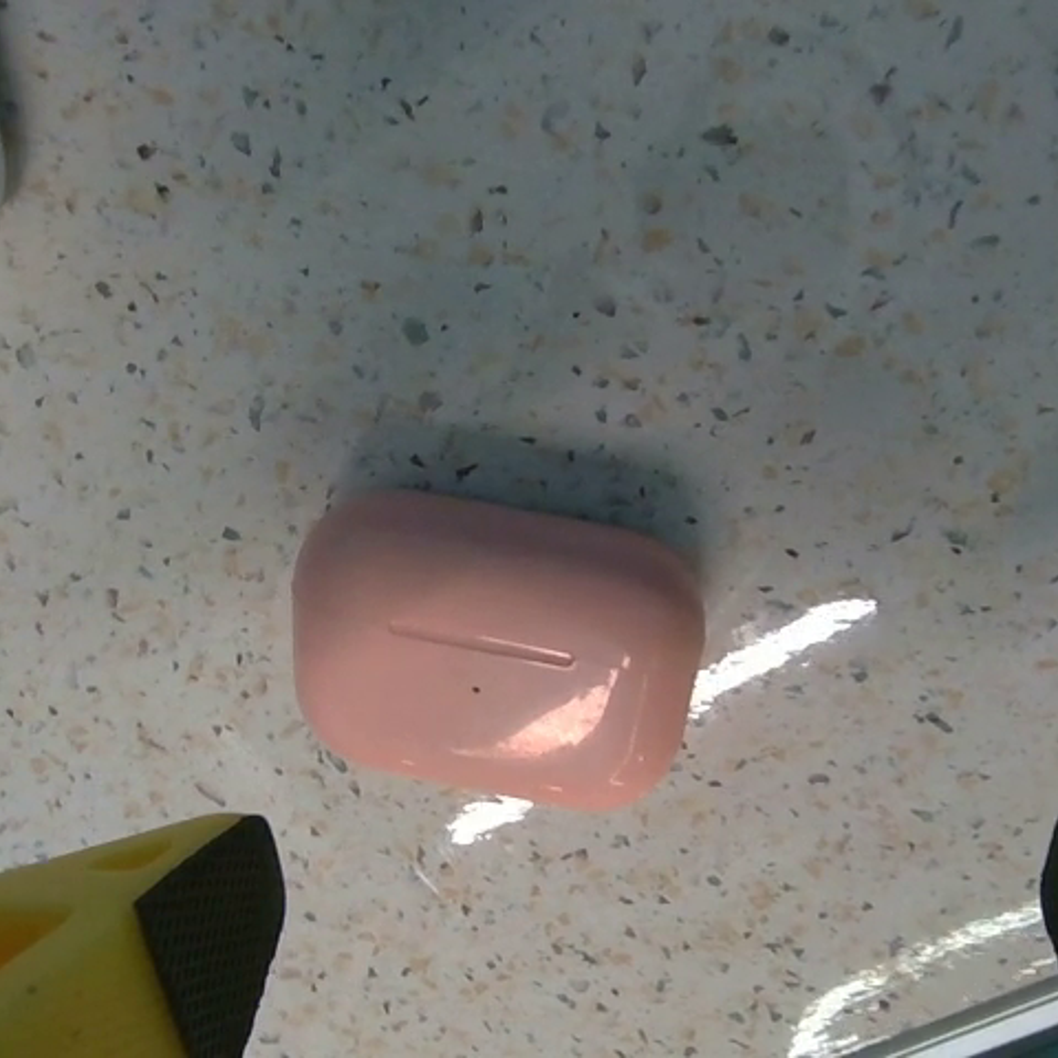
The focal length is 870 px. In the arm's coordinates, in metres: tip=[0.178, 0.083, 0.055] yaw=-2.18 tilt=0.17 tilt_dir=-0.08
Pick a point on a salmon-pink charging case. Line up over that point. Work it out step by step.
Salmon-pink charging case: at (488, 649)
Where the gripper would land: (681, 714)
Error right in the image ≈ -0.027 m
Error up in the image ≈ 0.009 m
Image right, in the arm's axes = (cos(yaw), sin(yaw)) = (cos(-2.18), sin(-2.18)) = (-0.572, -0.820)
Image up, in the arm's axes = (-sin(yaw), cos(yaw)) = (0.820, -0.572)
Move = error right · image right + error up · image up = -0.027 · (-0.572, -0.820) + 0.009 · (0.820, -0.572) = (0.023, 0.017) m
New position = tip + move = (0.178, 0.083) + (0.023, 0.017) = (0.201, 0.100) m
Length of the move = √(0.023² + 0.017²) = 0.029 m
Lined up before the move (within 0.02 m)? 0.029 ≥ 0.02, so no
